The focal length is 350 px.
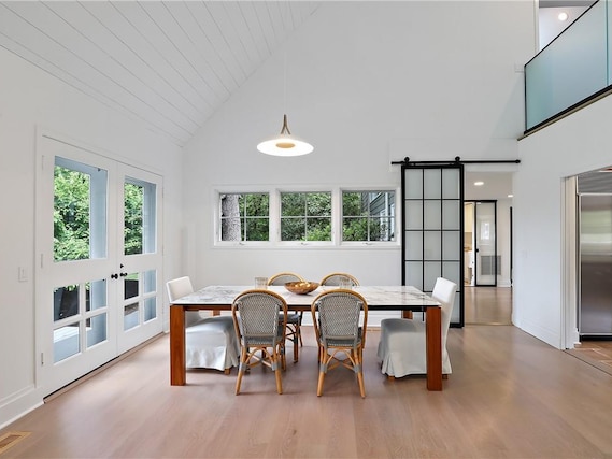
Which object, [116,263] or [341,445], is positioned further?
[116,263]

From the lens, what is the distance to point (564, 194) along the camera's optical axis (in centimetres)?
374

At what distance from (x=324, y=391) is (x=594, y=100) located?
143 inches

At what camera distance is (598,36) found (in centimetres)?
325

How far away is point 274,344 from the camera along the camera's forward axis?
2787mm

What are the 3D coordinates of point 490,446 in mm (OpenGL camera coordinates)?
(1087, -1275, -2006)

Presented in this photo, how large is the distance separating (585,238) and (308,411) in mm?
3744

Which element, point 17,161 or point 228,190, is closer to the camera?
point 17,161

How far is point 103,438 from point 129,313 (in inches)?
74.8

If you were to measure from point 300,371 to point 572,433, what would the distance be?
202cm

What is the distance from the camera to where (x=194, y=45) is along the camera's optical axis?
11.8 feet

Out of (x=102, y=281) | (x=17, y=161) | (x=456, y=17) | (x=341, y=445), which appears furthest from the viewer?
(x=456, y=17)

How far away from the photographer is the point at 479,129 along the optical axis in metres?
4.71

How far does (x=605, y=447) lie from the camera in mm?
1974

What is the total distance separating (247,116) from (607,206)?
4648 mm

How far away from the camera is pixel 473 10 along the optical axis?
4684mm

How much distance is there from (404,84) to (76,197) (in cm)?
416

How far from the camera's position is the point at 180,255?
5019mm

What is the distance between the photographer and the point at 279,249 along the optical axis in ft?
16.5

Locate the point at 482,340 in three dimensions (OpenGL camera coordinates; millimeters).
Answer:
(2110, -1323, -4088)

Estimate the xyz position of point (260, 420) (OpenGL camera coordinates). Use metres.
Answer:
(-0.30, -1.28, -2.34)

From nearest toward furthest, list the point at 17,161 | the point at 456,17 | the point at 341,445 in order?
1. the point at 341,445
2. the point at 17,161
3. the point at 456,17
